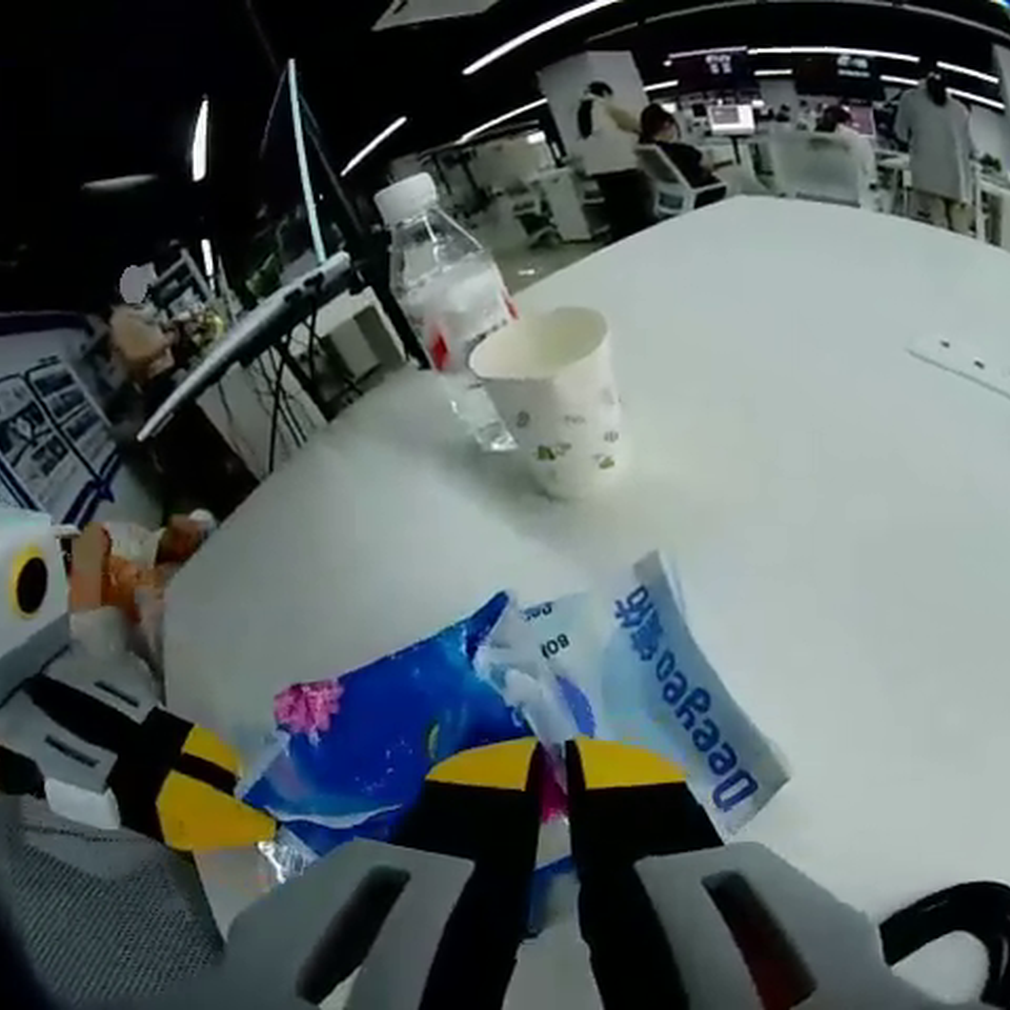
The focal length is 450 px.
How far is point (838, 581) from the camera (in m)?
0.152
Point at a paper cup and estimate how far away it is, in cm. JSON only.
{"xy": [548, 377], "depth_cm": 16.6}
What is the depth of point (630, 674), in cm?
15.0
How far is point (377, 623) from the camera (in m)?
0.217
